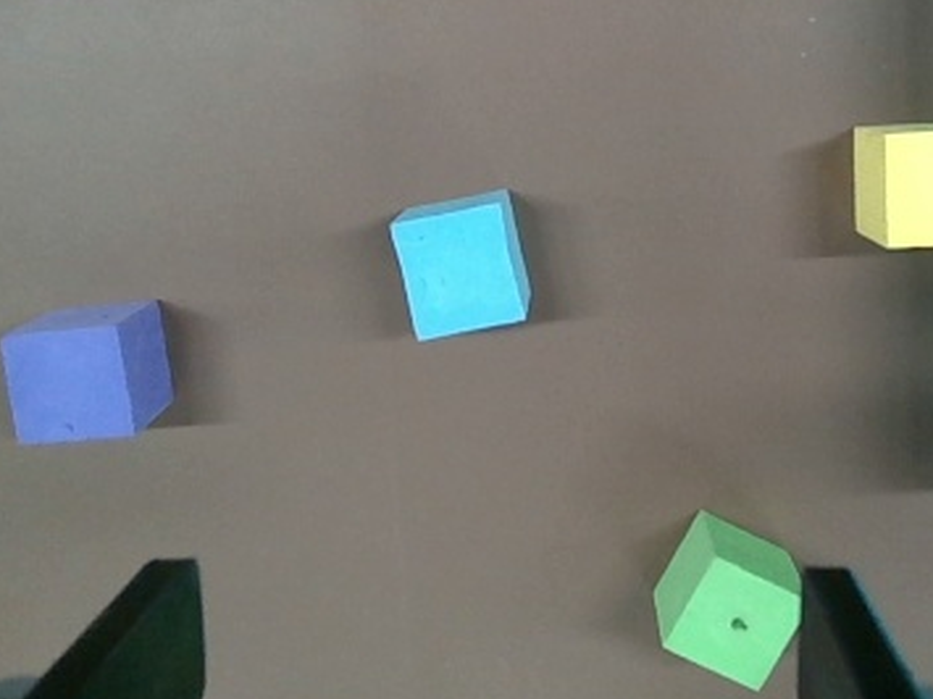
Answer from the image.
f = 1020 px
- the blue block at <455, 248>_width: 6 centimeters
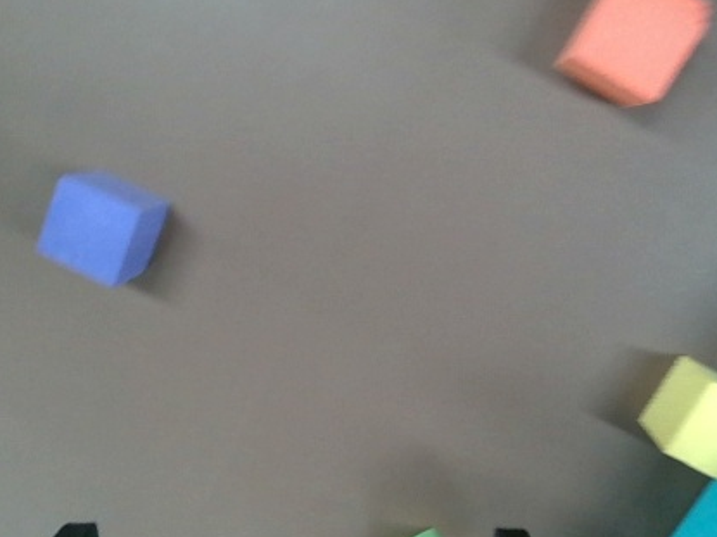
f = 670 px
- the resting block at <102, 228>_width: 8 centimeters
